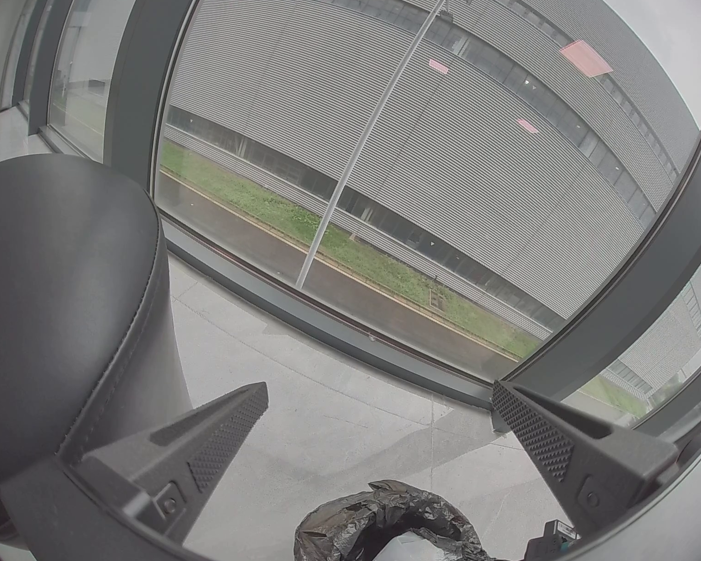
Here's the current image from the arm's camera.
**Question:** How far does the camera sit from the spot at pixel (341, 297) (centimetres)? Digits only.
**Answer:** 67.5

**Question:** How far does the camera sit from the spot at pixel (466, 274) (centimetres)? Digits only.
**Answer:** 55.0

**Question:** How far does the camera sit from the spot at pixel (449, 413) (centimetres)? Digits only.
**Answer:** 63.5

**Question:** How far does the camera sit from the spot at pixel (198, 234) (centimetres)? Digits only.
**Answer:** 69.2

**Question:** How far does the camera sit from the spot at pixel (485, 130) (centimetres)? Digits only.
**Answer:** 37.7

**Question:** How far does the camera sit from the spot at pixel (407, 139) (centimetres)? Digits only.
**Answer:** 43.1

